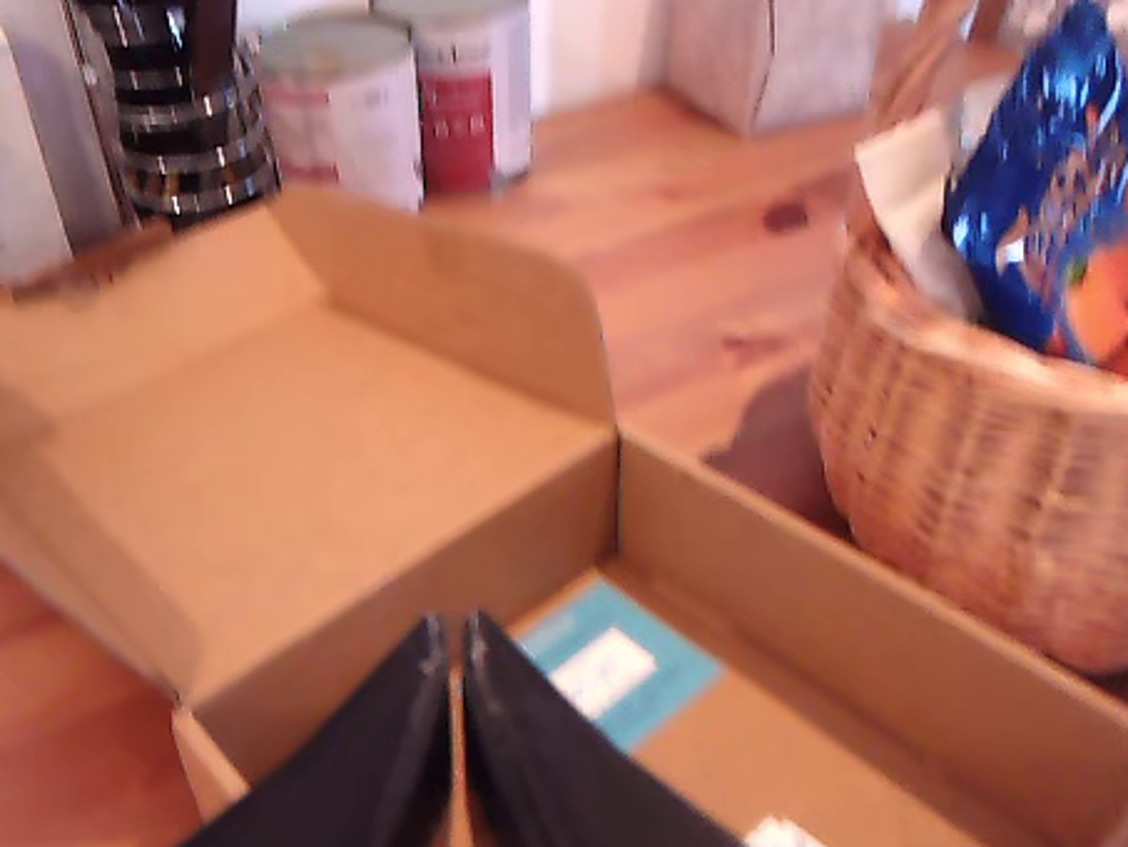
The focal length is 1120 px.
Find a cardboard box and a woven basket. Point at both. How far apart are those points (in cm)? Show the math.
Cardboard box: pixel (778, 16), depth ≈ 72.5 cm
Woven basket: pixel (1022, 479), depth ≈ 36.2 cm
Offset in the image plane ≈ 27.5 cm
Depth offset = 72.5 - 36.2 = 36.3 cm
Straight-line distance = √(offset in the image plane² + depth offset²) = √(27.5² + 36.3²) = 45.5 cm
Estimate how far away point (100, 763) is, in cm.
38.9
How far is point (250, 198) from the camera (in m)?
0.648
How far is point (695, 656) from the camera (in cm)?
40.5
